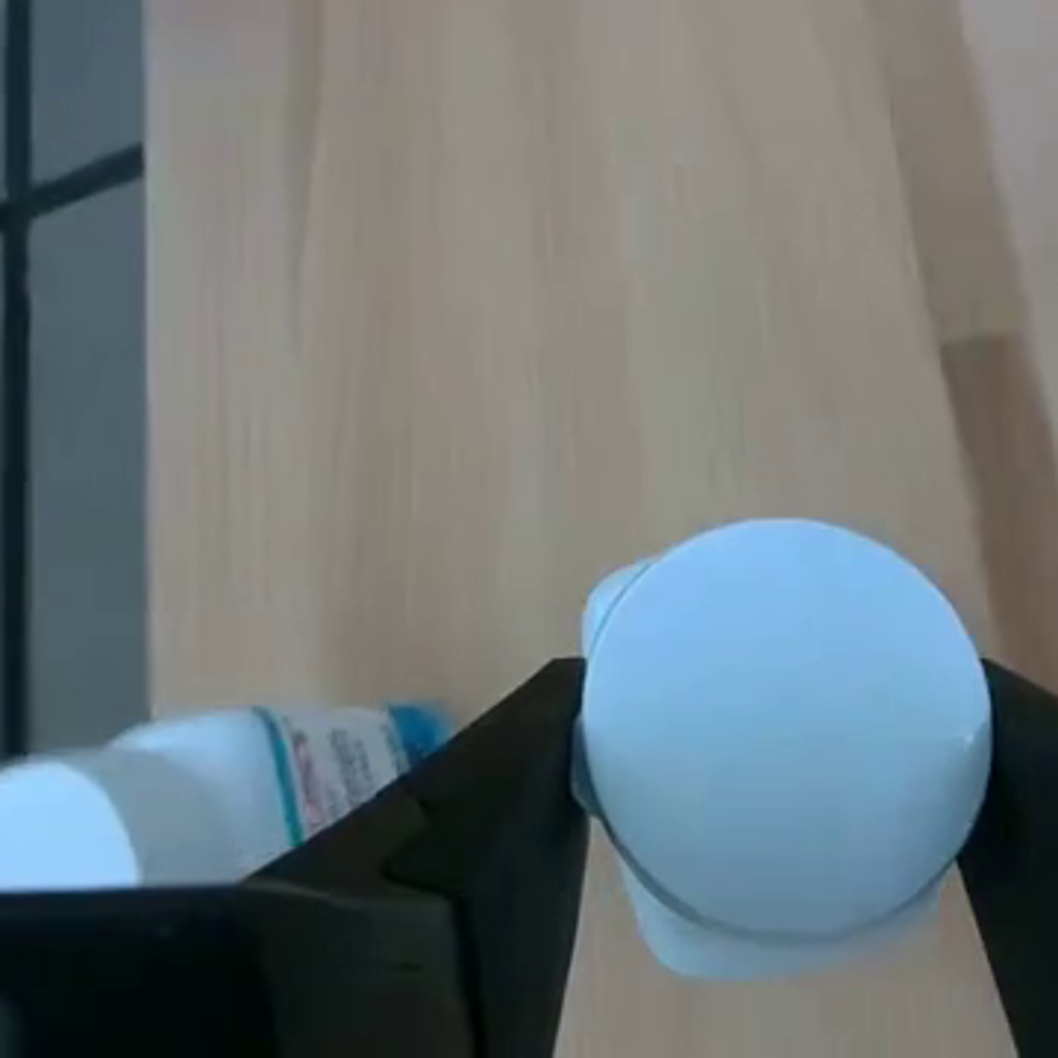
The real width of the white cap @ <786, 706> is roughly 4 cm.
